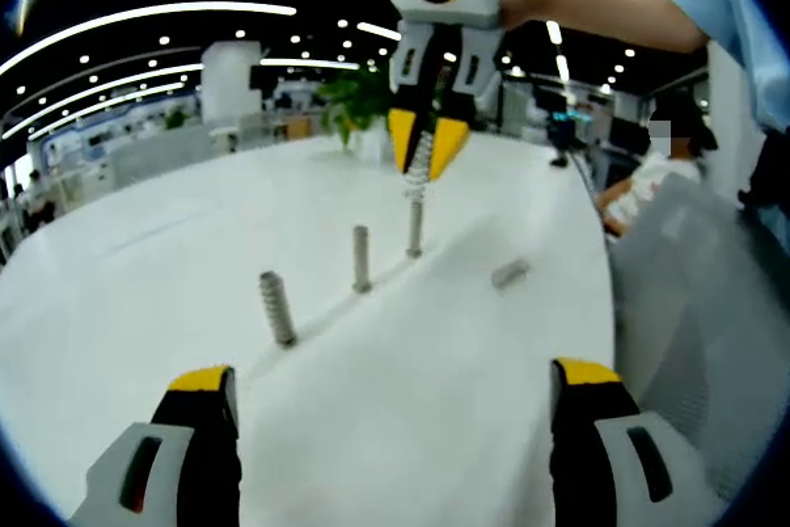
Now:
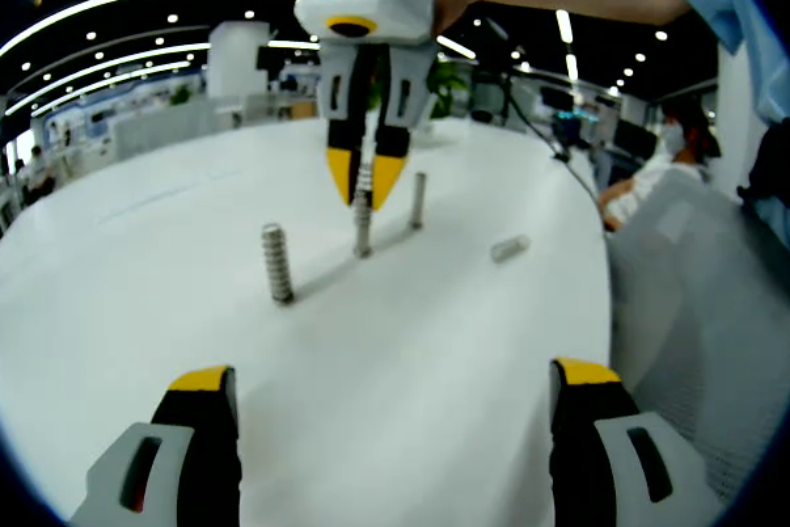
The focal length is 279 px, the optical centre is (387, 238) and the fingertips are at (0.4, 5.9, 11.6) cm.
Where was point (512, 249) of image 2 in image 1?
[516, 272]
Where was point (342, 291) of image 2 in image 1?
[344, 330]
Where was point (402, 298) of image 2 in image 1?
[405, 333]
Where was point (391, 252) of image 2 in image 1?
[392, 283]
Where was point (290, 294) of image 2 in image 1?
[292, 336]
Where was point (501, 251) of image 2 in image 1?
[503, 275]
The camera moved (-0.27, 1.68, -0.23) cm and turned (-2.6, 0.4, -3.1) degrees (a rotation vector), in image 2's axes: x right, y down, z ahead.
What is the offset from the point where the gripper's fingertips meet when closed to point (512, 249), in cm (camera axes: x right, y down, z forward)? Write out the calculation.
In image 1: (516, 272)
Lens distortion: too large to triangulate
Depth ≈ 25.4 cm
Right of the camera ≈ 12.3 cm
Down from the camera ≈ 1.1 cm
From the fingertips = (right, down, depth) - fingertips = (12.3, 1.1, 25.4) - (0.4, 5.9, 11.6) = (11.9, -4.8, 13.8) cm
Between the fingers? no
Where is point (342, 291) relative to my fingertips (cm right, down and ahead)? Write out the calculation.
In image 1: (344, 330)
Lens distortion: too large to triangulate
Depth ≈ 19.9 cm
Right of the camera = (x - centre x) × depth / focal length = (342 - 387) × 19.9 / 279 = -3.2 cm
Down from the camera = (y - centre y) × depth / focal length = (291 - 238) × 19.9 / 279 = 3.8 cm
From the fingertips = (right, down, depth) - fingertips = (-3.2, 3.8, 19.9) - (0.4, 5.9, 11.6) = (-3.6, -2.1, 8.3) cm
Between the fingers? no
